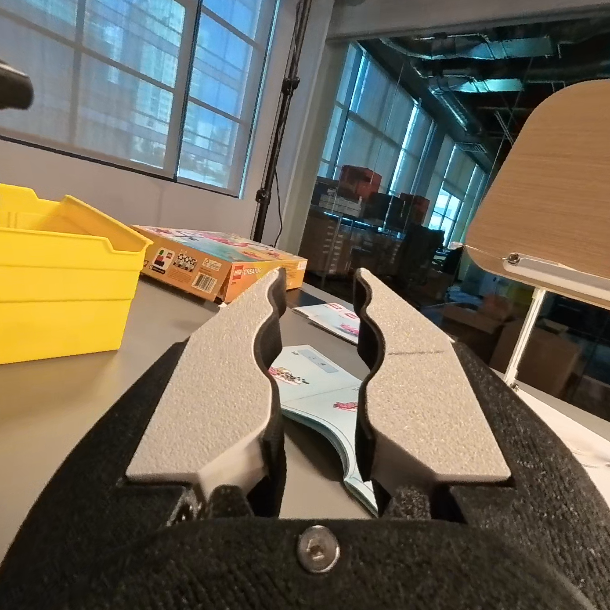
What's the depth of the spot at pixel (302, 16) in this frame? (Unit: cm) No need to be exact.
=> Its depth is about 91 cm.
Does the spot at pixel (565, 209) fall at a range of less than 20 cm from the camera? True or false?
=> False
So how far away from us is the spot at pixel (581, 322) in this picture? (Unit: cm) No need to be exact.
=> Depth: 346 cm.
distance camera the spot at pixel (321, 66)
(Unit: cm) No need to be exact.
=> Approximately 349 cm.
